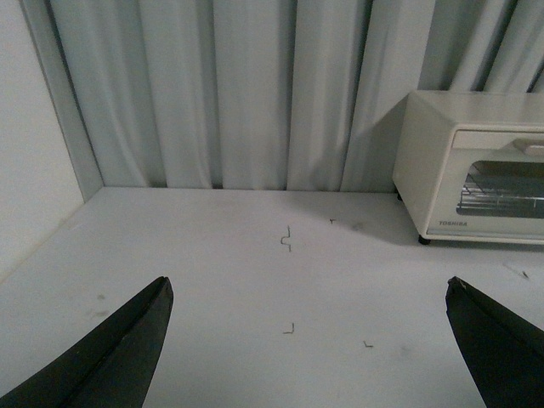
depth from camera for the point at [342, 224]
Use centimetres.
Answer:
58.7 cm
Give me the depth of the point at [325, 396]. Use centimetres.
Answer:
33.6 cm
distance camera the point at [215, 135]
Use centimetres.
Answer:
62.3 cm
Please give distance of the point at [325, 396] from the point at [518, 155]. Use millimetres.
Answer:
389 mm
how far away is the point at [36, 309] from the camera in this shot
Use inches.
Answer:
16.8 in
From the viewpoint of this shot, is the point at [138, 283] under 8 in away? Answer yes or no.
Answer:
no
